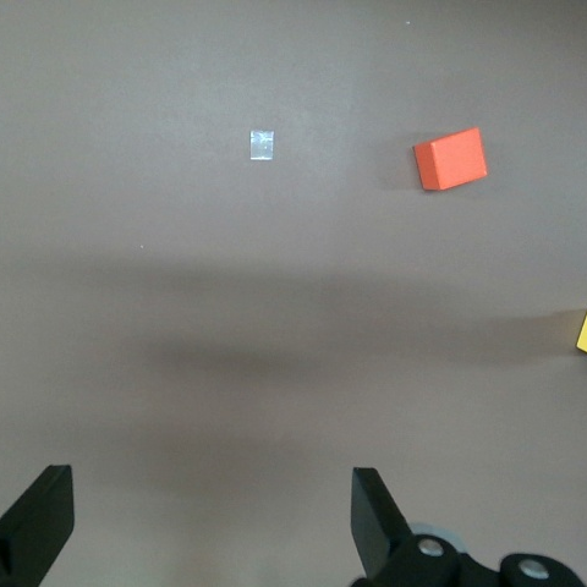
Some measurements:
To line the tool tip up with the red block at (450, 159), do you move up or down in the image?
Up
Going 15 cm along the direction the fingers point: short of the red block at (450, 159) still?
Yes
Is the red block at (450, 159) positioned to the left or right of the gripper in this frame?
Right
